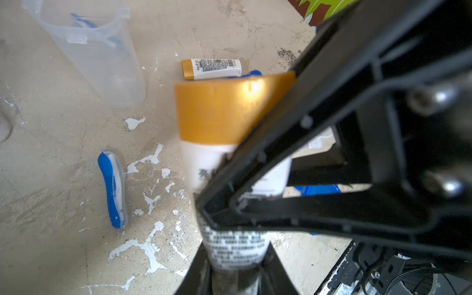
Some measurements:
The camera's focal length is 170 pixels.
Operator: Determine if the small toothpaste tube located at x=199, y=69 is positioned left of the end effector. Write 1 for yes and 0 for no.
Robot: 1
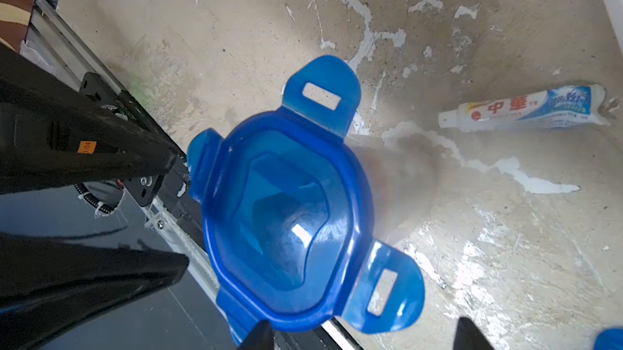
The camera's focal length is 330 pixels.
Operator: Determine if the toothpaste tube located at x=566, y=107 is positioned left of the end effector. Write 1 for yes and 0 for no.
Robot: 0
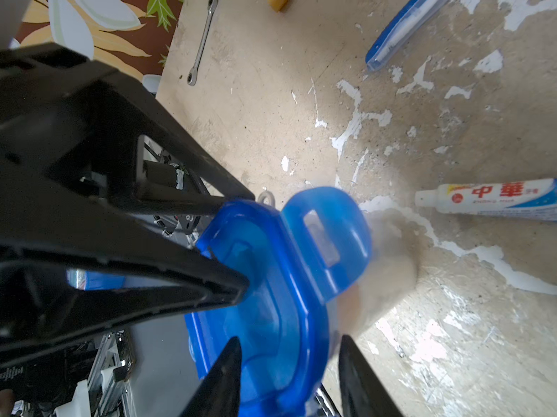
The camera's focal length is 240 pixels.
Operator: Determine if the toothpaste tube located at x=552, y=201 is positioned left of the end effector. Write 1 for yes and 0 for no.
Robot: 0
